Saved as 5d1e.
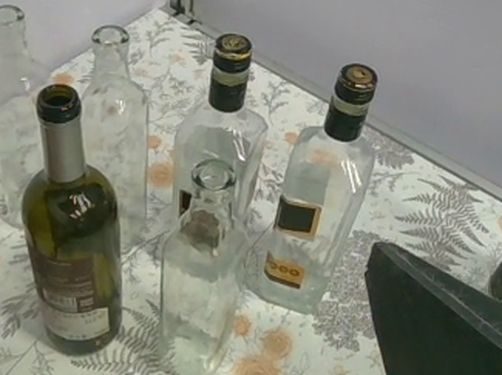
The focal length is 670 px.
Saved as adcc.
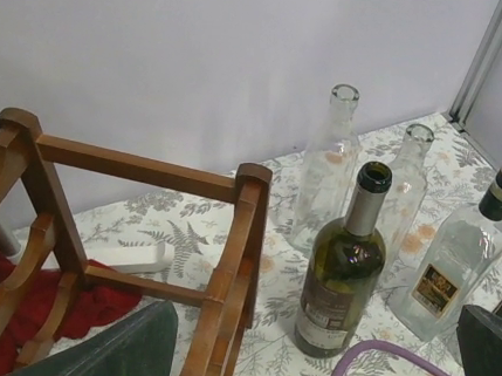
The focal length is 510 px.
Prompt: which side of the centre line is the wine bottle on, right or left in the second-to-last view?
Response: left

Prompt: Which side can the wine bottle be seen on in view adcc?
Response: right

